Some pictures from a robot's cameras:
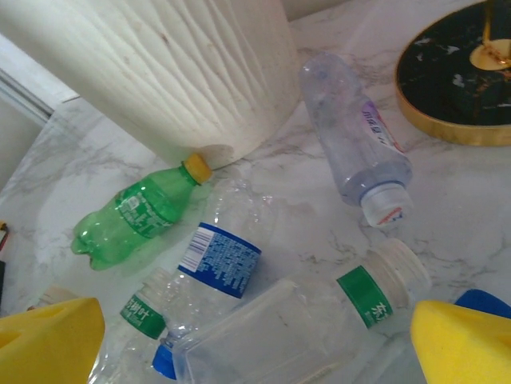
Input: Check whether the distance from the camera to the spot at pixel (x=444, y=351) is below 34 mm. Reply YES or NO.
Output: NO
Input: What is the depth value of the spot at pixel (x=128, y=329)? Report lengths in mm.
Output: 250 mm
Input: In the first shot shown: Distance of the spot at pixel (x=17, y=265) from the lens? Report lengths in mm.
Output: 450 mm
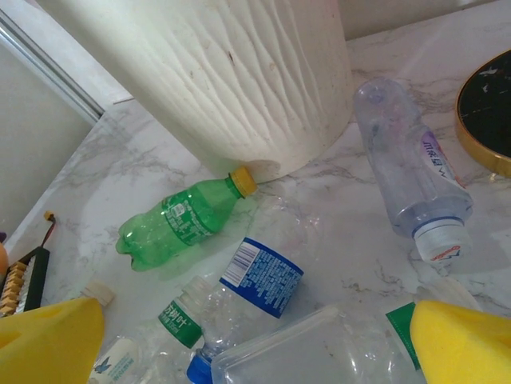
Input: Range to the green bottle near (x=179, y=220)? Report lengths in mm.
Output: 313 mm
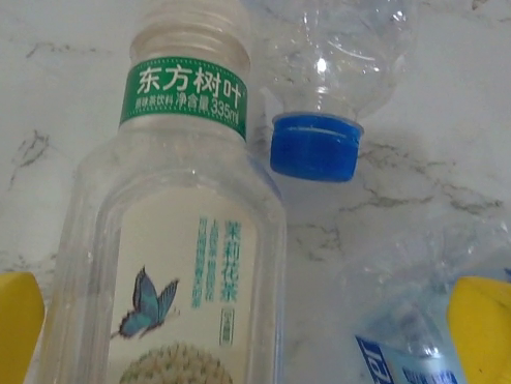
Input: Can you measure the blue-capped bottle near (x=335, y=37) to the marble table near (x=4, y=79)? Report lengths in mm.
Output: 115 mm
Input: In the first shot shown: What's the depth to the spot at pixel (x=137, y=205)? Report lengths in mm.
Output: 305 mm
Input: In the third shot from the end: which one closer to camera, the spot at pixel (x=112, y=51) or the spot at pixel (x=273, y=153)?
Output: the spot at pixel (x=112, y=51)
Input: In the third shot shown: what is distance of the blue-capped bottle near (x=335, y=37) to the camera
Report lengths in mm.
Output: 129 mm
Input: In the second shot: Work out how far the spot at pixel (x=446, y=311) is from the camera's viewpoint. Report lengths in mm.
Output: 81 mm
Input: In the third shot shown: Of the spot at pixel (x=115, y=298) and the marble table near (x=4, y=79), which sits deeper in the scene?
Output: the marble table near (x=4, y=79)
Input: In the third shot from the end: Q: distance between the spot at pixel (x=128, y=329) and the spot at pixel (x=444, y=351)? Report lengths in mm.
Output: 237 mm
